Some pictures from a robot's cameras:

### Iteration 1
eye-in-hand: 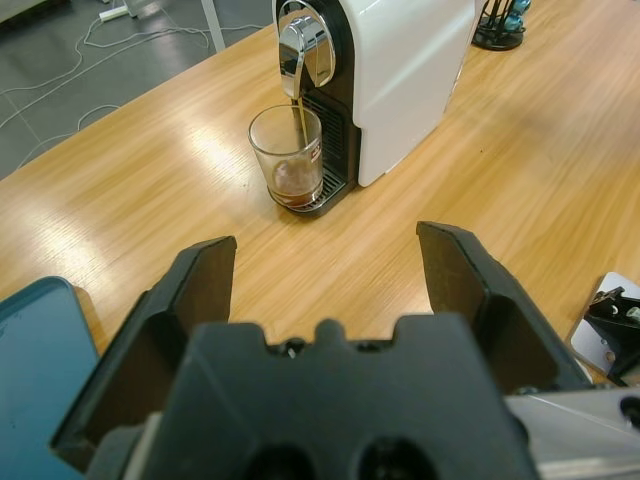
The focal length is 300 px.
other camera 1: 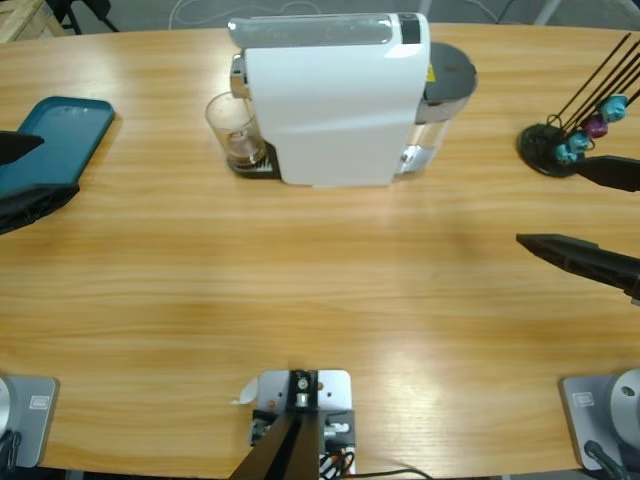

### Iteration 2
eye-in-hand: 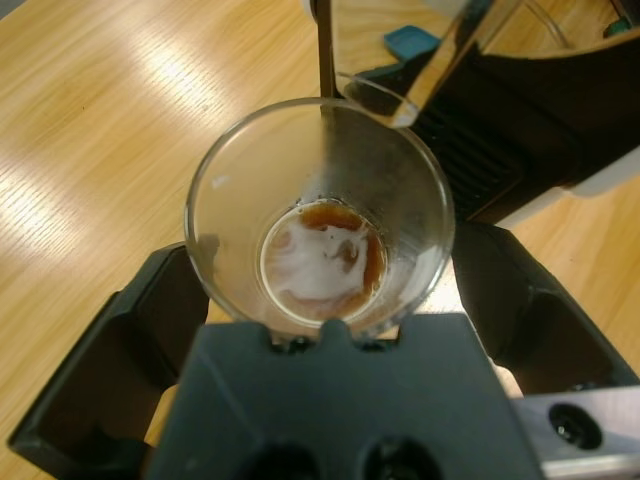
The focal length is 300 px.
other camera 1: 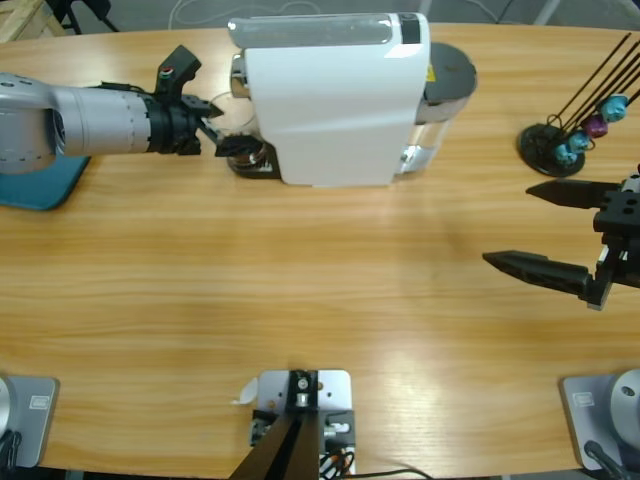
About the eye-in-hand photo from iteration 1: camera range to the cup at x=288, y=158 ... 28 centimeters
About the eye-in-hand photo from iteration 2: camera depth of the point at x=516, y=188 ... 9 centimeters
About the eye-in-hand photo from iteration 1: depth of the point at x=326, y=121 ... 31 centimeters
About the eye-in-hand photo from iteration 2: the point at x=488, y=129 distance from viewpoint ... 8 centimeters
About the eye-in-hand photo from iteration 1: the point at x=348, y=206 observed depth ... 38 centimeters
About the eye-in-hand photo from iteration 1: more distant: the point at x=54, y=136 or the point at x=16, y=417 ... the point at x=54, y=136
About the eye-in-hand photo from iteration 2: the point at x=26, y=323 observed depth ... 17 centimeters
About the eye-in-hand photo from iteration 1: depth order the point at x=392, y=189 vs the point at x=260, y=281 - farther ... the point at x=392, y=189
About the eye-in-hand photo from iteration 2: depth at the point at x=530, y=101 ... 7 centimeters
